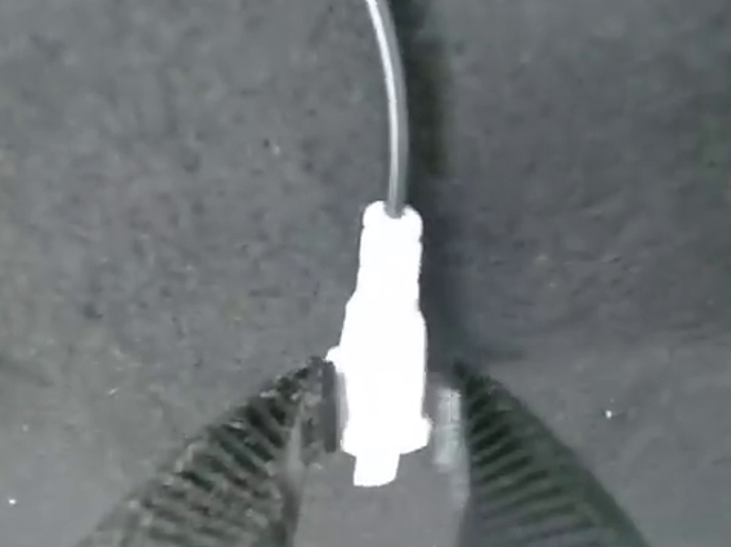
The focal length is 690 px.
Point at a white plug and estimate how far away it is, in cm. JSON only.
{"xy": [379, 356], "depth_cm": 10.9}
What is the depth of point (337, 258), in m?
0.12
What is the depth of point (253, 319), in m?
0.13
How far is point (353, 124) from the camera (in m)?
0.10
